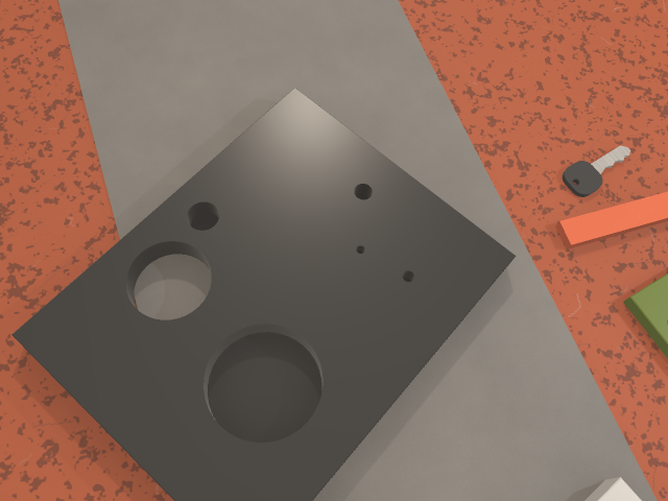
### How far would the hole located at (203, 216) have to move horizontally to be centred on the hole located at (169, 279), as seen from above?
4 cm

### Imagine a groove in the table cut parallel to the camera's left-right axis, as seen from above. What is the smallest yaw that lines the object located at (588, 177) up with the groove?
34°

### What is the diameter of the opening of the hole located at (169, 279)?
4 cm

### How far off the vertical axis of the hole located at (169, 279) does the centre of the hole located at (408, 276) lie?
12 cm

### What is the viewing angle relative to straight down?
24°

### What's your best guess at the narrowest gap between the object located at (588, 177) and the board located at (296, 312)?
6 cm

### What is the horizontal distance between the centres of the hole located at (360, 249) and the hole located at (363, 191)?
3 cm

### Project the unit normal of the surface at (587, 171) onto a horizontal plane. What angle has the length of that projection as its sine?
0°

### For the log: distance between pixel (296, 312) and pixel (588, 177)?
18 cm

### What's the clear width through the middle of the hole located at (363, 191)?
1 cm

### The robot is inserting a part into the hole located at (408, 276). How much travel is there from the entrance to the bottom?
1 cm

